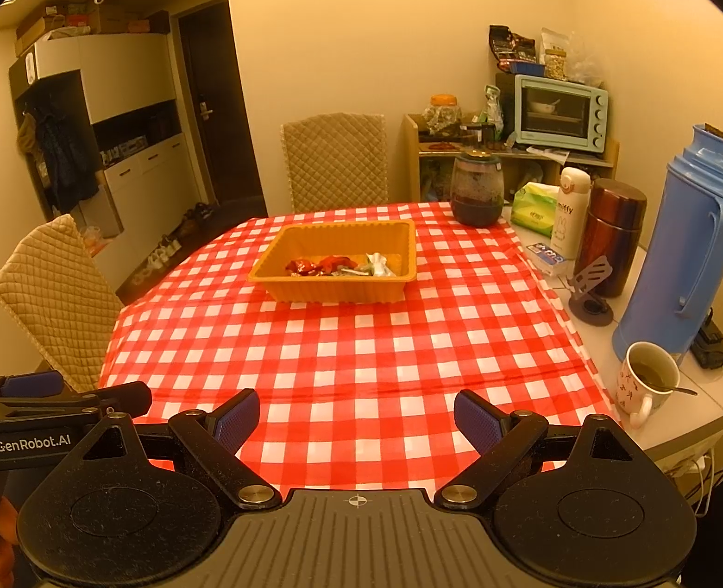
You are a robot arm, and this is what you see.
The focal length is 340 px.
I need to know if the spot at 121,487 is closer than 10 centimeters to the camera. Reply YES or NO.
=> YES
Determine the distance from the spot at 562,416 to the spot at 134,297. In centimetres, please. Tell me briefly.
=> Approximately 257.5 centimeters.
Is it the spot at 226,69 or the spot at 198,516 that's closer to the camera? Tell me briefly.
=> The spot at 198,516, I think.
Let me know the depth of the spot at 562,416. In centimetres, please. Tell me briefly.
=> 35.7 centimeters.
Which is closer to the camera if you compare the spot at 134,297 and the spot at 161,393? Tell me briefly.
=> It looks like the spot at 161,393 is nearer.
